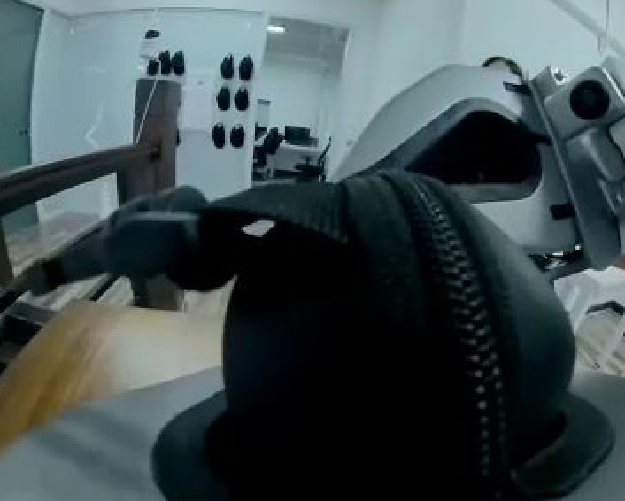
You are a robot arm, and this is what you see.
[INFO] lens-to-spot at pixel 595,246 distance: 0.080 meters.
[INFO] the spot at pixel 555,204 depth value: 0.084 meters.
[INFO] range to the spot at pixel 546,227: 0.084 meters.
[INFO] measured depth of the spot at pixel 206,144: 2.792 meters.
